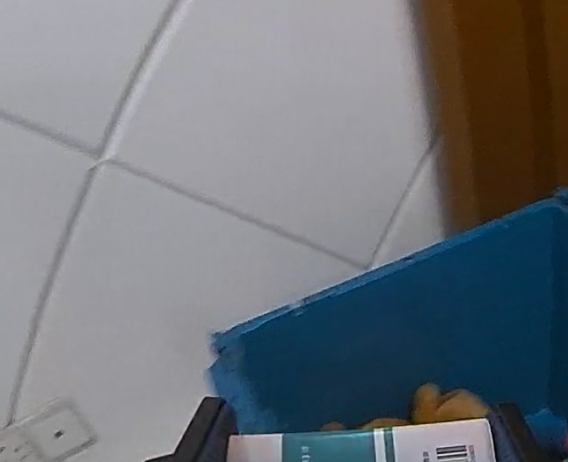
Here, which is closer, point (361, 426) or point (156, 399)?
point (361, 426)

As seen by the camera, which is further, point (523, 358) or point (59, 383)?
point (59, 383)

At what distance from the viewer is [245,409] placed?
0.38m

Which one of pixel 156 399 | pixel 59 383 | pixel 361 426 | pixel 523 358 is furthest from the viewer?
pixel 156 399

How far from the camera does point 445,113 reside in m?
0.69

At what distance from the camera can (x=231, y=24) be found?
61.2 centimetres

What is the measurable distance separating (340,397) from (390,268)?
0.14 metres

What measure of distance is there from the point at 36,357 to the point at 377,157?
1.751 ft

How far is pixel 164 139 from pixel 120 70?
9.9 centimetres

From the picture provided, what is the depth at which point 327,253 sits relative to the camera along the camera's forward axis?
765 millimetres

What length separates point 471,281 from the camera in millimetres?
538

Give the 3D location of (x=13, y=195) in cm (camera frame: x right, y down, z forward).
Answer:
(-31.2, -4.5, 56.7)

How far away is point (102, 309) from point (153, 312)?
6.8 cm

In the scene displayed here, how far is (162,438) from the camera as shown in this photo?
2.416ft

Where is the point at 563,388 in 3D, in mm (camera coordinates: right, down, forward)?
(350, 197, 597)

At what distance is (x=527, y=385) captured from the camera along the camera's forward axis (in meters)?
0.61

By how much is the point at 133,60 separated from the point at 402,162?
0.41 meters

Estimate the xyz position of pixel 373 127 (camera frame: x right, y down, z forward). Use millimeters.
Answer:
(121, -145, 734)

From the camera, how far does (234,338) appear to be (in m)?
0.47

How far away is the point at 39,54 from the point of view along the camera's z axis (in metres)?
0.53

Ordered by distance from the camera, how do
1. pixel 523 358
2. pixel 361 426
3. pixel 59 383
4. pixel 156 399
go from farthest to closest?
1. pixel 156 399
2. pixel 59 383
3. pixel 523 358
4. pixel 361 426

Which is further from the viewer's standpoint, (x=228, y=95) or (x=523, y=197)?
(x=523, y=197)

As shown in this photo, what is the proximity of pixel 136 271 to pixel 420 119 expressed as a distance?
0.45 meters
